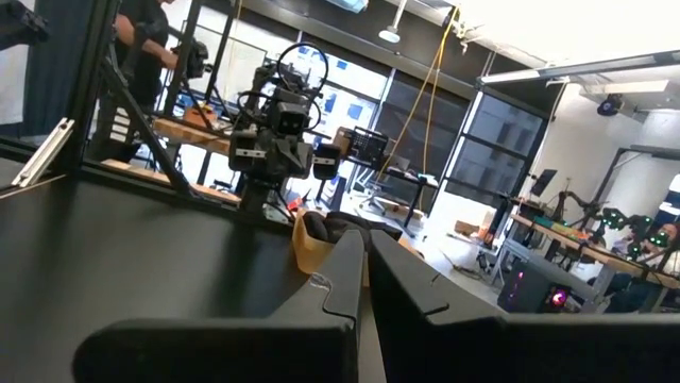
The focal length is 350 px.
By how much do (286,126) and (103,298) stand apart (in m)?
0.349

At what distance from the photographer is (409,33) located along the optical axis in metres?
4.560

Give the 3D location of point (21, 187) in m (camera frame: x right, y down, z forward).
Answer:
(-0.511, -0.001, 0.552)

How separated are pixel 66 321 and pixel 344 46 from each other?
4.647 metres

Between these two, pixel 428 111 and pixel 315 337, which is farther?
pixel 428 111

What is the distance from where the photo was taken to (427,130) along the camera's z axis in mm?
4871

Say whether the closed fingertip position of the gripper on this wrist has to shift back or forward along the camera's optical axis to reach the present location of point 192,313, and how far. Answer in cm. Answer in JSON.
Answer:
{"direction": "forward", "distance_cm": 29.0}

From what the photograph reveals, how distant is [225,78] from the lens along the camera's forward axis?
3.924 meters

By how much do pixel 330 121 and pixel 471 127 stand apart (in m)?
1.999

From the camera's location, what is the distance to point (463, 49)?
466.0 centimetres

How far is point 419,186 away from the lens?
16.255 ft

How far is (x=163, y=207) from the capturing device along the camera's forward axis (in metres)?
0.670

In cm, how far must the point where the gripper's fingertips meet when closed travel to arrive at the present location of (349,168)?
471.9

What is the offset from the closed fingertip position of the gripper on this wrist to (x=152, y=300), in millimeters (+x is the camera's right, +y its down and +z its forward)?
(-226, 111, 288)

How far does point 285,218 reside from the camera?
80.0 cm

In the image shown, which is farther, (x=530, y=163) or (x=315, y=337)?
(x=530, y=163)

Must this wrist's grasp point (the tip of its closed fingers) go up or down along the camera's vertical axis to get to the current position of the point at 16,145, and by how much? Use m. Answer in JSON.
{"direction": "up", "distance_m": 0.103}

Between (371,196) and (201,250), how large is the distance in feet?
14.565

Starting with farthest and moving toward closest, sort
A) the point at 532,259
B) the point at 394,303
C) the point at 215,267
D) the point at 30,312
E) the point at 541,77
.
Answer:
the point at 541,77 → the point at 532,259 → the point at 215,267 → the point at 30,312 → the point at 394,303

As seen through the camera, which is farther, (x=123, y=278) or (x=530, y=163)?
(x=530, y=163)

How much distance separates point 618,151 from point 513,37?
6.225 feet

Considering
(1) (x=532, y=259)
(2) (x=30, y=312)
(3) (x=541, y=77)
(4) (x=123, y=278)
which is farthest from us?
(3) (x=541, y=77)

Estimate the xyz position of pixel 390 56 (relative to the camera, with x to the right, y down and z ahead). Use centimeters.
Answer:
(69.4, -174.6, 459.2)

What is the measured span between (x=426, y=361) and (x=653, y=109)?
19.222ft

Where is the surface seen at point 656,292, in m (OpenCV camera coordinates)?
(2.690, 0.878, 2.897)

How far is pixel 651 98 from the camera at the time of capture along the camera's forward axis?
4.143 metres

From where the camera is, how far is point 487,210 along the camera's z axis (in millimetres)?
5192
